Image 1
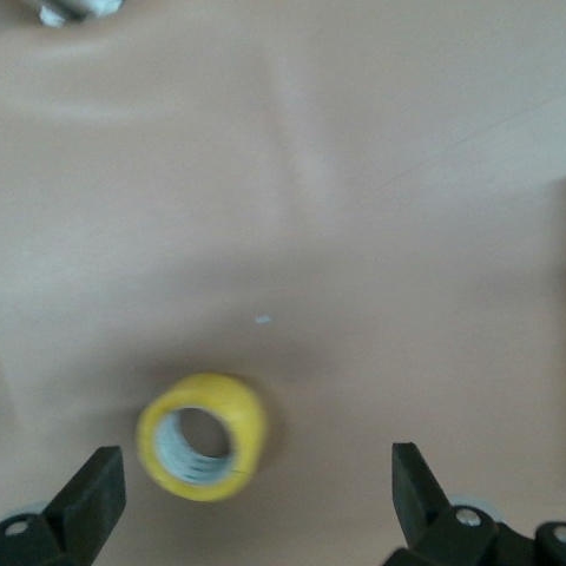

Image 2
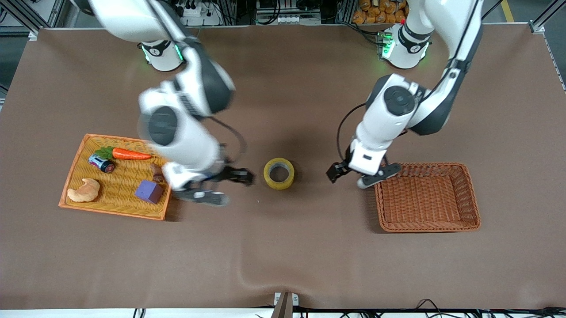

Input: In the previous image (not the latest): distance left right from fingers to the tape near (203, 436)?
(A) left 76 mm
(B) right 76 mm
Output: (A) left 76 mm
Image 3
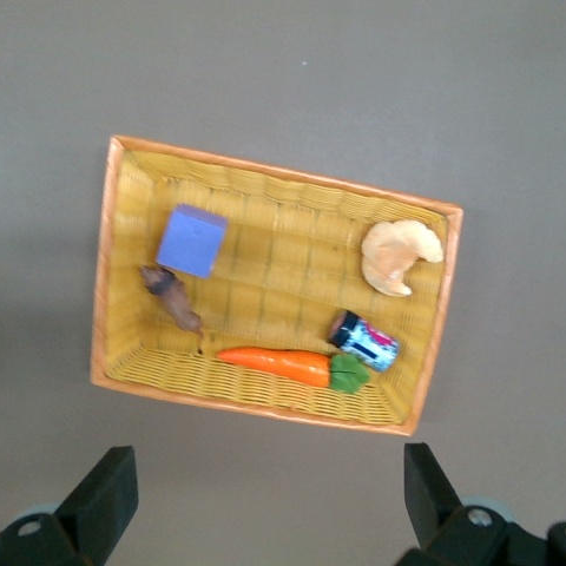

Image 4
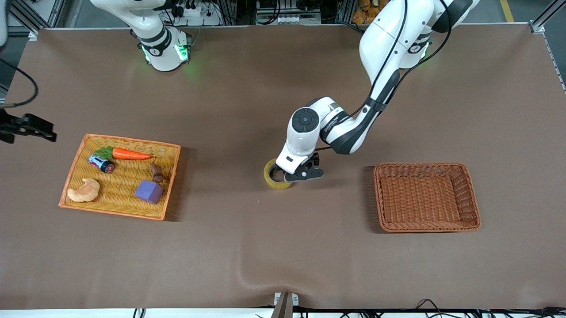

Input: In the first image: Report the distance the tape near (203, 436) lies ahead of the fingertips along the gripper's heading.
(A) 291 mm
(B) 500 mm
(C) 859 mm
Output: (A) 291 mm
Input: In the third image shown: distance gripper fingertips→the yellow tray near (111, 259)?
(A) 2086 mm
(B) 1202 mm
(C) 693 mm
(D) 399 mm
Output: (D) 399 mm
